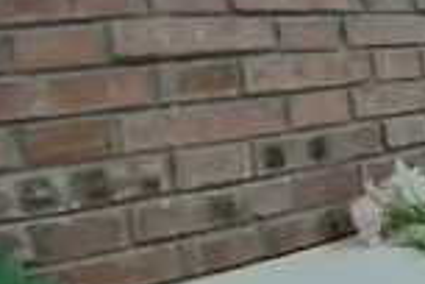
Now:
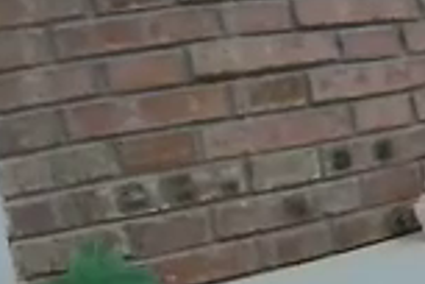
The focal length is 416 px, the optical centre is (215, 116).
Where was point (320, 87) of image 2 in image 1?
[254, 78]
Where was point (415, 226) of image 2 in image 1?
[350, 231]
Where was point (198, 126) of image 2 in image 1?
[116, 114]
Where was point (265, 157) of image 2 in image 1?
[190, 151]
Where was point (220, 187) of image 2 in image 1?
[139, 185]
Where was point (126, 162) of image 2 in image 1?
[30, 153]
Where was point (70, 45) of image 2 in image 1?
out of view
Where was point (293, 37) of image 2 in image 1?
[227, 21]
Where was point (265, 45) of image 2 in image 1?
[196, 28]
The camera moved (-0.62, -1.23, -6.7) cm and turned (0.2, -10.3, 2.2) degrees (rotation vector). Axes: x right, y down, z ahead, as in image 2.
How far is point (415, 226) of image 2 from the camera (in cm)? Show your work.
Match in image 1: (350, 231)
Lens distortion: too large to triangulate
Depth by eye ≈ 66.1 cm
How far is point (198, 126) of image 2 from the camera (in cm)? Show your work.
Match in image 1: (116, 114)
Lens distortion: small
Without the rotation = (116, 114) rotated by (-0.2, 10.3, -2.2) degrees = (193, 118)
Disparity in y = 118 - 126 = -8 px, too small to triangulate
Depth by eye ≈ 60.3 cm
